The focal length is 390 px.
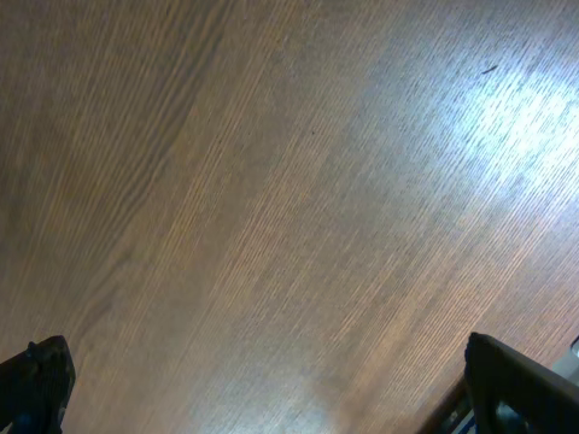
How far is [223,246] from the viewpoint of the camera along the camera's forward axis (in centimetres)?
29.8

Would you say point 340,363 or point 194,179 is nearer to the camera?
point 194,179

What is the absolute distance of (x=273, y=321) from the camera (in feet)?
1.064

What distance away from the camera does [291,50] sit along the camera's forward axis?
0.834 ft

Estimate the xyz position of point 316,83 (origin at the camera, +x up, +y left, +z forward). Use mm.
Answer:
(89, -18, 263)

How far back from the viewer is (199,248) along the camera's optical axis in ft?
0.972

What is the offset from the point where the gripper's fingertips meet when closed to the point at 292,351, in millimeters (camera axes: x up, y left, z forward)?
(-81, -10, 242)

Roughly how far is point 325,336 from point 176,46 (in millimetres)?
251

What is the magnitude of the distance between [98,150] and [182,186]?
0.063m

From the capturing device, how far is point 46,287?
0.296 metres

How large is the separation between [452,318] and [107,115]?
1.028ft

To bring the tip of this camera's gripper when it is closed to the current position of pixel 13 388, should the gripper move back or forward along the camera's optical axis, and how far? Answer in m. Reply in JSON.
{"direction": "back", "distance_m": 0.024}

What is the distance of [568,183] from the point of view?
0.305 metres

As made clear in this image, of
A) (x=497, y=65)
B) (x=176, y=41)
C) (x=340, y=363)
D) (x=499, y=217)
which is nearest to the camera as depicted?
(x=176, y=41)

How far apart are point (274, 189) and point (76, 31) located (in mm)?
166

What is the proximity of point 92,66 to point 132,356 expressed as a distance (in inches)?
9.15

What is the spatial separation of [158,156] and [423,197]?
0.641ft

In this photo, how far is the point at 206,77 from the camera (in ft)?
0.836

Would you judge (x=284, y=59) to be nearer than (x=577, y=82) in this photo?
Yes

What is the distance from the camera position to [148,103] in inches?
10.11

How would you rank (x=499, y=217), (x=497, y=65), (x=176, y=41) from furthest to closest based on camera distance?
(x=499, y=217) > (x=497, y=65) > (x=176, y=41)

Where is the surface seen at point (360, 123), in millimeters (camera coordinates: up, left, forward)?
(65, -48, 275)

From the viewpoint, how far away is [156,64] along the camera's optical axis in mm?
249

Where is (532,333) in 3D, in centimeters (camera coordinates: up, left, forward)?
(-10.0, -20.8, 35.1)

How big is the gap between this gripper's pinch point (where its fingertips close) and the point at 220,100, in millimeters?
205

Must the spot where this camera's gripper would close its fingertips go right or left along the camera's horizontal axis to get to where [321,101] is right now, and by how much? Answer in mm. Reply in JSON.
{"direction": "right", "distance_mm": 29}

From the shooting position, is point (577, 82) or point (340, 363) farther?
point (340, 363)
